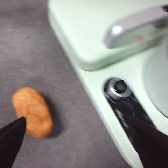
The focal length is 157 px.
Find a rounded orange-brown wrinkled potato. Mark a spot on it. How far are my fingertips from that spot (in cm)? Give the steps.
Where the fingertips would meet: pixel (78, 121), depth ≈ 12.3 cm
Rounded orange-brown wrinkled potato: pixel (32, 111), depth ≈ 25.3 cm
Ahead = object depth - fingertip depth = 25.3 - 12.3 = 13.0 cm
Right of the fingertips ≈ -7.3 cm
Down from the fingertips ≈ 1.5 cm
Straight-line distance = √(ahead² + right² + down²) = √(13.0² + (-7.3)² + 1.5²) = 15.0 cm
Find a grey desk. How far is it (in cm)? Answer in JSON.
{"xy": [5, 52], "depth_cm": 34.7}
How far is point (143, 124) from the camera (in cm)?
10.5
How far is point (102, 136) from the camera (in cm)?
29.5
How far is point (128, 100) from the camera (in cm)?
26.6
